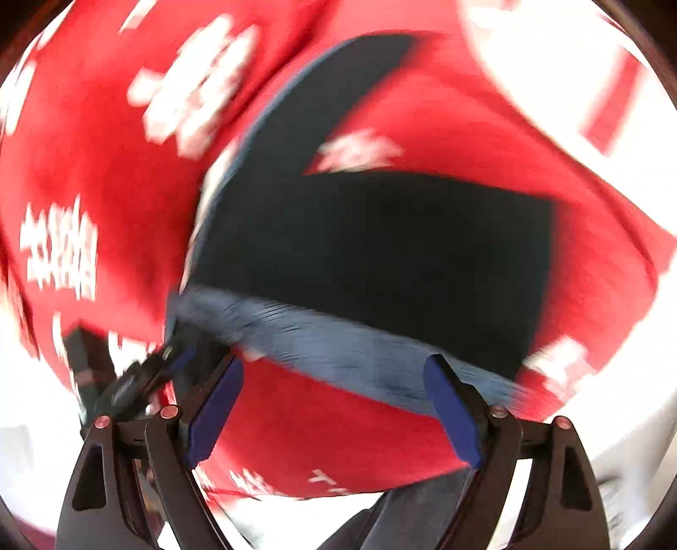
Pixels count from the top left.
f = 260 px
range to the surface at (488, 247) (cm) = 12
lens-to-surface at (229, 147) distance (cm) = 30
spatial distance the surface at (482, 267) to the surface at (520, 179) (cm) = 5
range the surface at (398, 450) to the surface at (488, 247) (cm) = 15
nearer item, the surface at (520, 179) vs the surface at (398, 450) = surface at (520, 179)
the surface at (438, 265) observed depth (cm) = 13
